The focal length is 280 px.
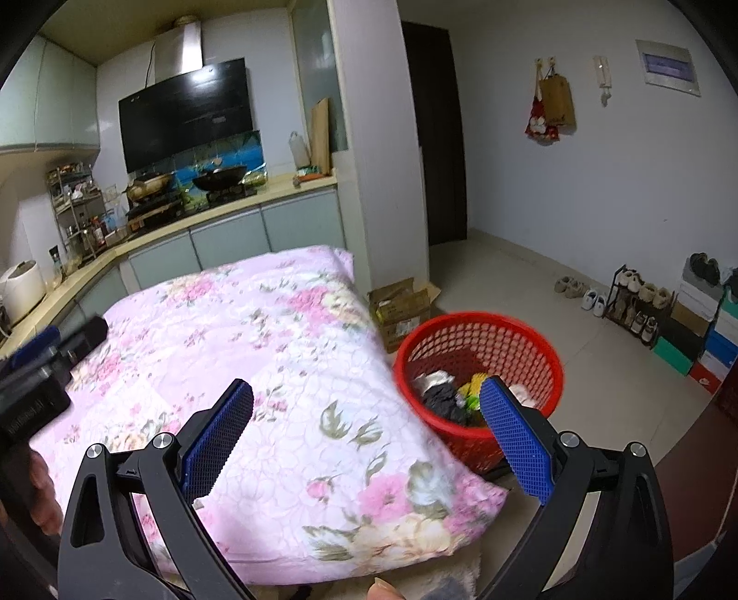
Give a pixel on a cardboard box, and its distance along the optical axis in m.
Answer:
[403, 304], 1.248 m

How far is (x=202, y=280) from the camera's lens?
58.8 cm

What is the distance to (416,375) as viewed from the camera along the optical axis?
0.38 m

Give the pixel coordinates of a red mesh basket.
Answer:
(479, 339)

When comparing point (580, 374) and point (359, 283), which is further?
point (359, 283)

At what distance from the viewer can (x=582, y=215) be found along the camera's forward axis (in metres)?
1.41

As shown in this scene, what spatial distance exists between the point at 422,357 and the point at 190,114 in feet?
5.86

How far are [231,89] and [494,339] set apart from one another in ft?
5.98

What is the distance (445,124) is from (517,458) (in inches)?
98.93

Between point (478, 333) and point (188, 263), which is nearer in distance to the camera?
point (478, 333)

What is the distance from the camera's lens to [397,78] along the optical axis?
0.92 m

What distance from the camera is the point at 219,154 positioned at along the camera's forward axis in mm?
1435

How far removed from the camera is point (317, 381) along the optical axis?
29.3 cm

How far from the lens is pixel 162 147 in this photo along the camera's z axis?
1.16m

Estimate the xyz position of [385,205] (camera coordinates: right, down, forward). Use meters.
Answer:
(0.080, -0.419, 1.175)

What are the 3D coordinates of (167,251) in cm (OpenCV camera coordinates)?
(-94.8, -24.3, 109.3)

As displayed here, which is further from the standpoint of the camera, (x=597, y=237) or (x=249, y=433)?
(x=597, y=237)

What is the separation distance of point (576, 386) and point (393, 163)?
1.25 metres

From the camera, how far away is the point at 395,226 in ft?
4.06

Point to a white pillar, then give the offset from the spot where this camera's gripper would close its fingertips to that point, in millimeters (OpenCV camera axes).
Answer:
(378, 153), offset (49, -653, 926)

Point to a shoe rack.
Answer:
(638, 300)

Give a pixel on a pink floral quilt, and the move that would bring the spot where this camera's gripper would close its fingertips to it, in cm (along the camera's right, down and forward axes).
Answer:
(258,350), offset (-14.5, 2.7, 22.8)
